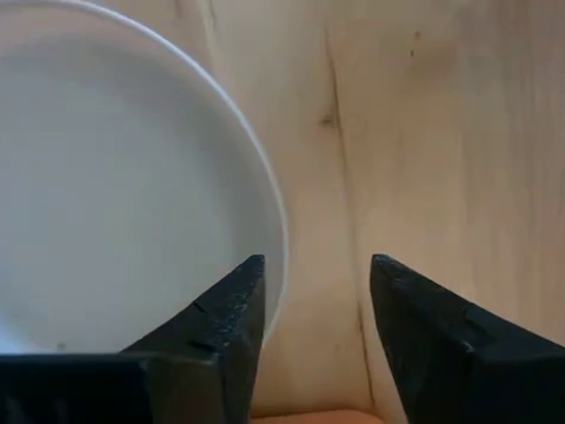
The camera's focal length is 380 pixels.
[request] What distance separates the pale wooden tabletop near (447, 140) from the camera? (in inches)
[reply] 5.7 in
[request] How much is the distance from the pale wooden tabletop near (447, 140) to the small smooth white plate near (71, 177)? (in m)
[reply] 0.162 m
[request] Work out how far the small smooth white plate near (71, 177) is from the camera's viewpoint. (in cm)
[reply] 17.5 cm
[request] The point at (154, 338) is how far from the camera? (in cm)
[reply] 6.2 cm
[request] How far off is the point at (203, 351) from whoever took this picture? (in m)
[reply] 0.058 m
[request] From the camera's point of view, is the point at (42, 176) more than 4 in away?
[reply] yes
